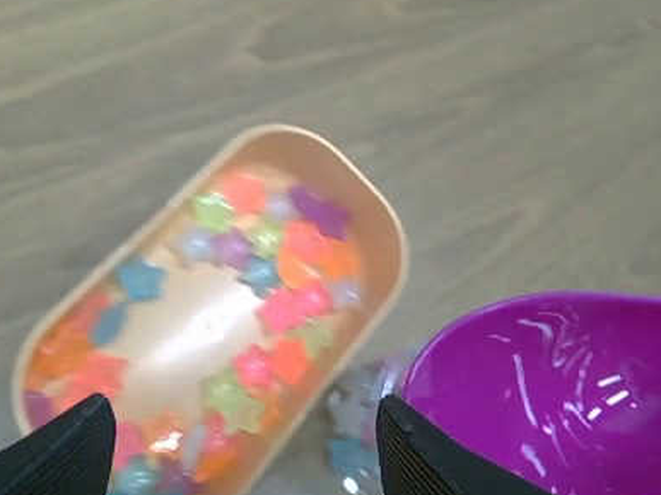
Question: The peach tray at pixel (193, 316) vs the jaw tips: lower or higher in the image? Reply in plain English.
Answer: The peach tray at pixel (193, 316) is higher in the image.

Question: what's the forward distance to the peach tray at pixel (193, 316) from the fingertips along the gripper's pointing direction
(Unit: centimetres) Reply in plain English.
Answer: Roughly 12.1 centimetres.

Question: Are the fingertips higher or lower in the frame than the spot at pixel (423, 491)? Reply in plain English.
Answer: In the frame, the fingertips appear higher than the spot at pixel (423, 491).

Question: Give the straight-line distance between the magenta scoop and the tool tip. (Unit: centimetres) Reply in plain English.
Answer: About 12.6 centimetres from the magenta scoop.

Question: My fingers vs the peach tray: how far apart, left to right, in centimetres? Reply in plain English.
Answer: Close to 2.9 centimetres left.

